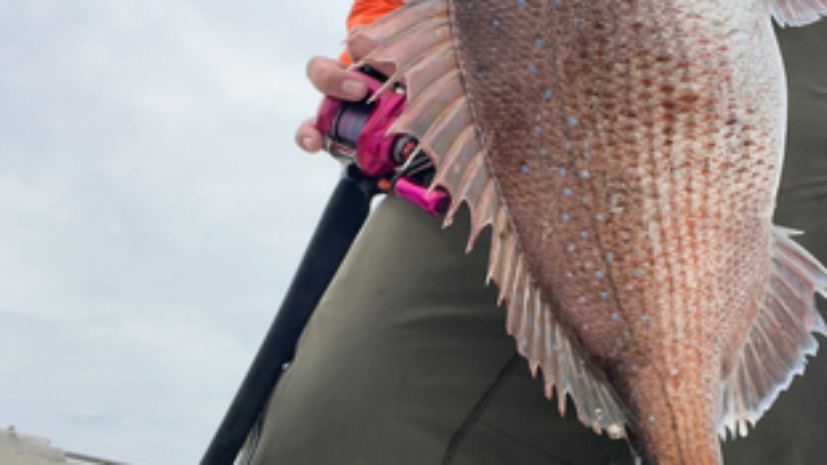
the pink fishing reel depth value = 0.966 m
